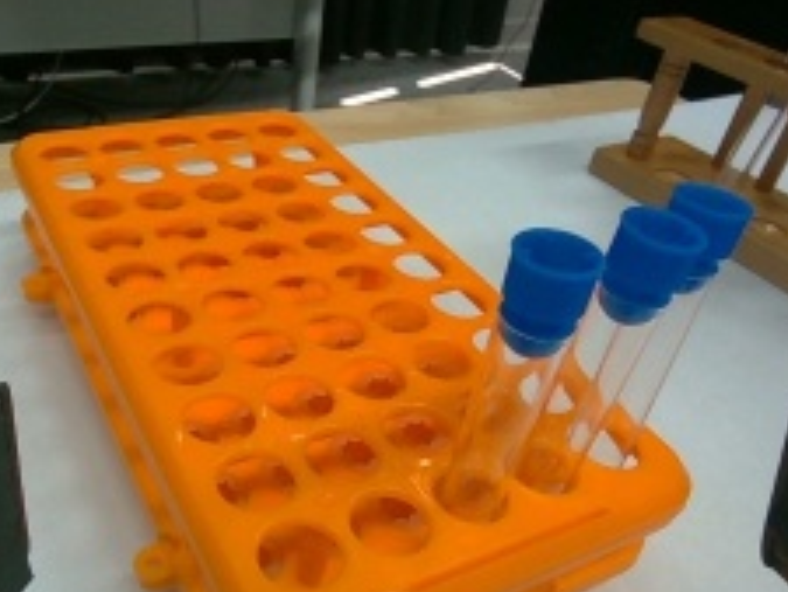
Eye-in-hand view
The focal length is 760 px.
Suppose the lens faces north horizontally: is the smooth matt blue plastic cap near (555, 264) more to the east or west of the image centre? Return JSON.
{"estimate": "east"}

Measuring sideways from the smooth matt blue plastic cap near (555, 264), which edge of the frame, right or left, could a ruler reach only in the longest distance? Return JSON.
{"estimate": "left"}

